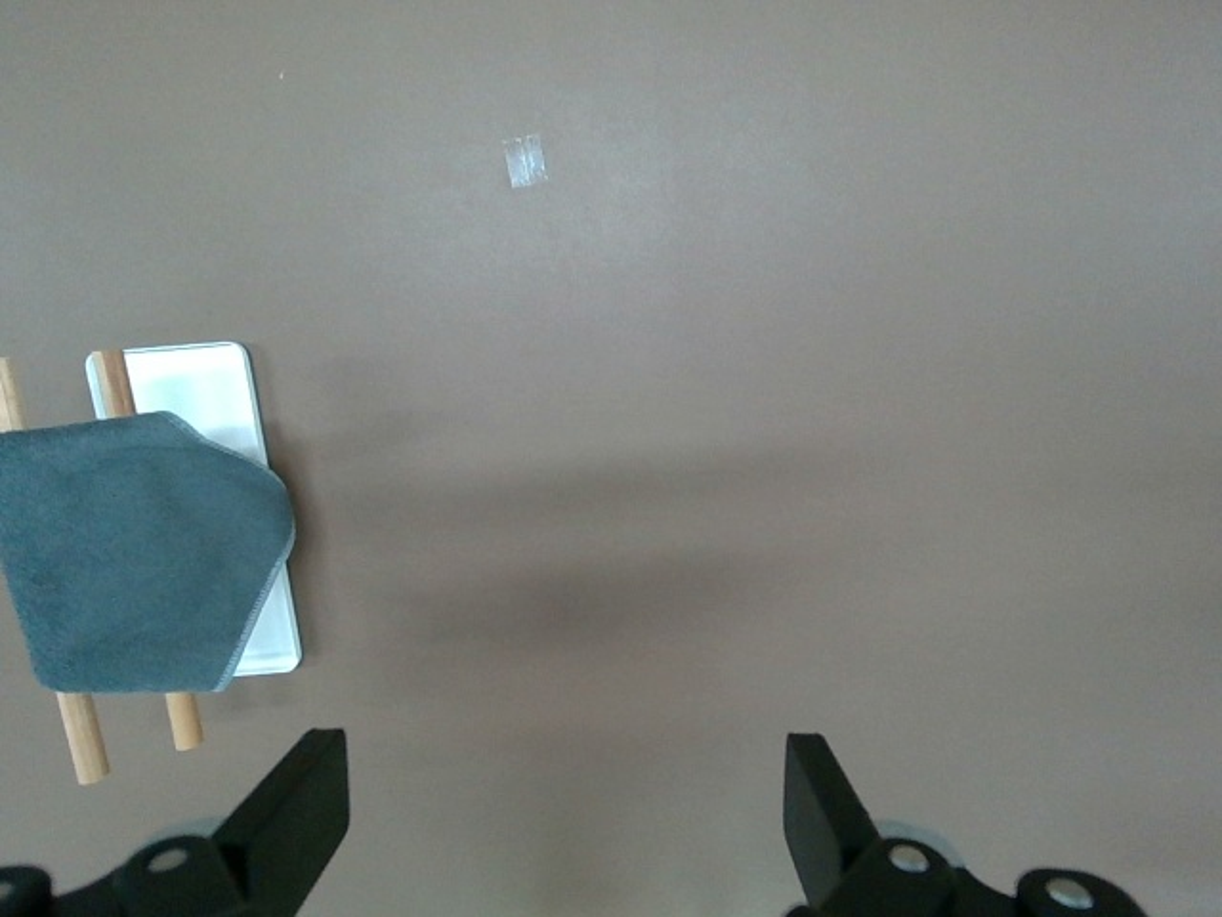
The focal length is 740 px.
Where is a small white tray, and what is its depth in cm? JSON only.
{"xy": [201, 383], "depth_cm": 50.4}
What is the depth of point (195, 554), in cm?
43.7
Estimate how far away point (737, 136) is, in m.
0.485
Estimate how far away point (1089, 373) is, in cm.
52.2
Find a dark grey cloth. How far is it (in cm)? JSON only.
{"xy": [146, 539], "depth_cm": 41.8}
